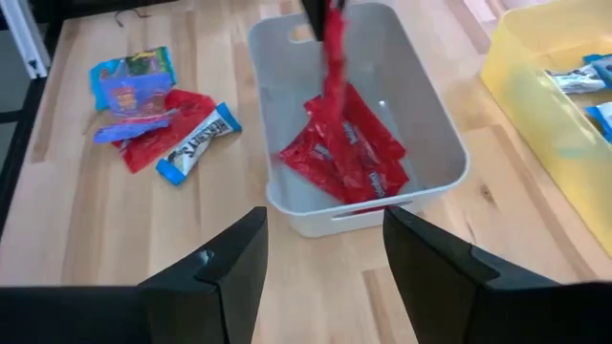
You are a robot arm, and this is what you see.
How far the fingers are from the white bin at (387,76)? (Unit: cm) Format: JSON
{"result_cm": 25.0}

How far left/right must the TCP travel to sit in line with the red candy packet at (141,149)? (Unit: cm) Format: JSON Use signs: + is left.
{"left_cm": 17.7}

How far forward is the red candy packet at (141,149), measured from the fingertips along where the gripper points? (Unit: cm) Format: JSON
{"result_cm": 20.7}

